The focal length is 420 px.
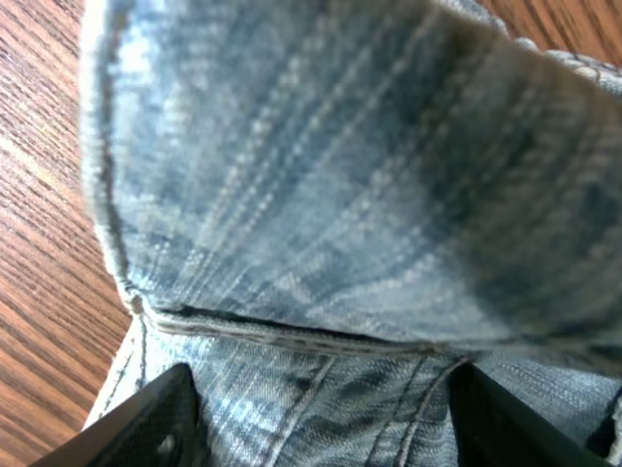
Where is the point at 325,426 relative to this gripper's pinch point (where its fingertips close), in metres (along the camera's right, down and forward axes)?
(0.000, 0.008, -0.004)

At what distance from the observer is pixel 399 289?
0.07 metres

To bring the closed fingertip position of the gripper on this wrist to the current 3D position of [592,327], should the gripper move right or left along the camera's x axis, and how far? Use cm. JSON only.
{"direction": "right", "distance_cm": 5.0}

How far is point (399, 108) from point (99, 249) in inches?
2.81

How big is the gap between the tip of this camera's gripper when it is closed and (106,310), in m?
0.05

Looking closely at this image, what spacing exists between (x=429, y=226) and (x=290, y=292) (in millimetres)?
30

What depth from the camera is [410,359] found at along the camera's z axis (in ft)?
0.30

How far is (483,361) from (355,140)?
6.5 cm

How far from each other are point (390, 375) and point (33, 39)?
9.7 cm

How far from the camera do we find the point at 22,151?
87 mm

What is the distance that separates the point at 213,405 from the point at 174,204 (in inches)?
1.81

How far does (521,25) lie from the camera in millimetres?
80

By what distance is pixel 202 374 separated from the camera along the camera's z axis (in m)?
0.09

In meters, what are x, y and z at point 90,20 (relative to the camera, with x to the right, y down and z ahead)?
(-0.039, -0.038, 0.076)

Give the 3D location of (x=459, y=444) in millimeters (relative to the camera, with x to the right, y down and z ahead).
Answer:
(32, 45, 88)

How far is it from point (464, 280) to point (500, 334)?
1.6 centimetres

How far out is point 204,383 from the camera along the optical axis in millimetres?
92

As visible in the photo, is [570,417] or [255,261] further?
[570,417]

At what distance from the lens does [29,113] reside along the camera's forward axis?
3.32 inches

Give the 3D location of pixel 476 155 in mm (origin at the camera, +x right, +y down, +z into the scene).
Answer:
(26, -12, 64)

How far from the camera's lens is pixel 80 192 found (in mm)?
90

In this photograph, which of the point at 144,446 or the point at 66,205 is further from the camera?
the point at 66,205

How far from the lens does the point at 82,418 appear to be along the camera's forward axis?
11.1cm

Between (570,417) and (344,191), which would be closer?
(344,191)
